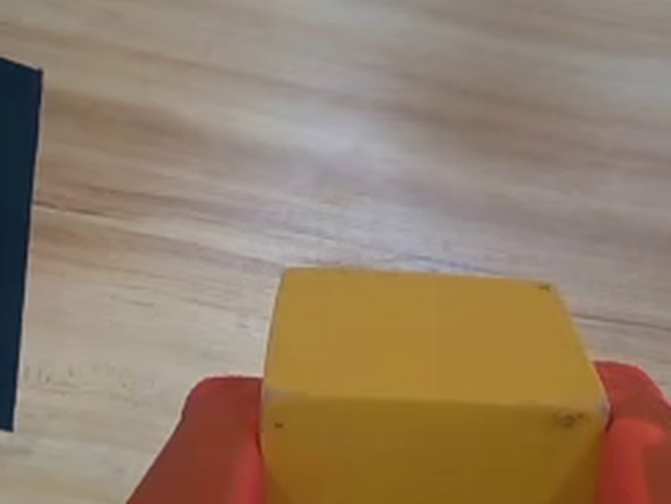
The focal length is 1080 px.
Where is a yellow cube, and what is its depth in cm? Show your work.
Pixel: (433, 403)
Endpoints: (267, 466), (594, 485)
Size in pixels = √((594 - 267)² + (485 - 466)²) = 328 px
True size ≈ 3.9 cm
Distance from the camera = focal length × true size / size in pixels = 1080 × 3.9 / 328 = 12.8 cm
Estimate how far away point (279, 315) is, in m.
0.139
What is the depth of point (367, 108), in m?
0.263
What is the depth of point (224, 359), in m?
0.290
